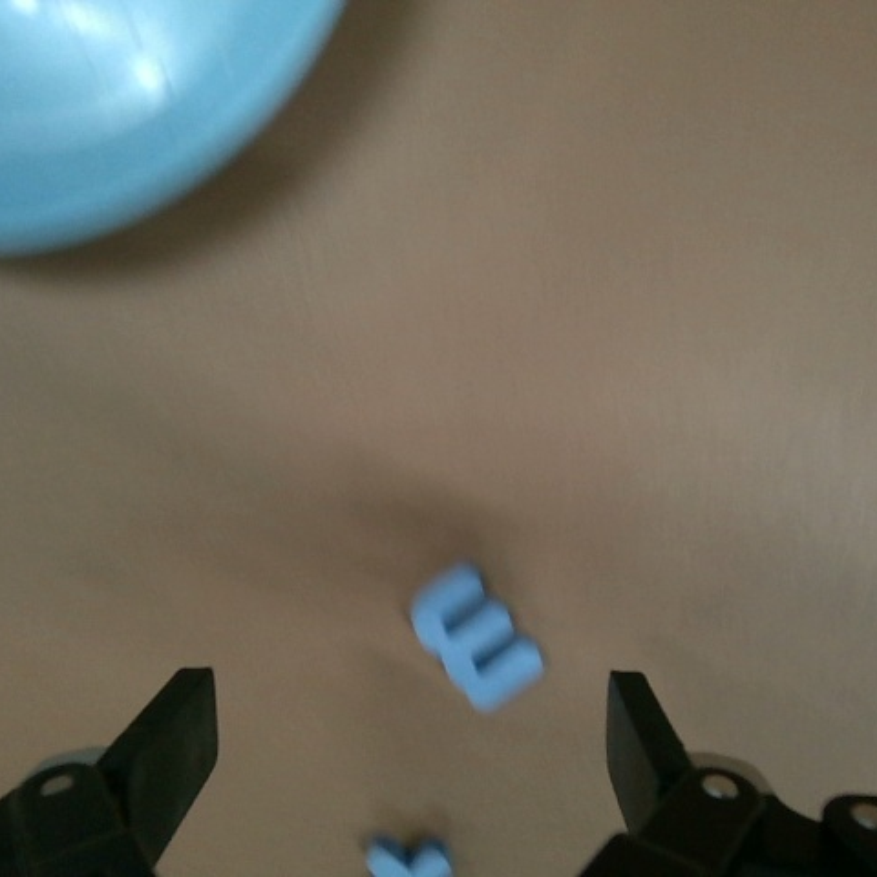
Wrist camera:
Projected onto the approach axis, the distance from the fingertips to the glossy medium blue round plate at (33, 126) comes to 0.02m.
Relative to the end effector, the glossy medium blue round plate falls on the left.
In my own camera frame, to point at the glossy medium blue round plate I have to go up.
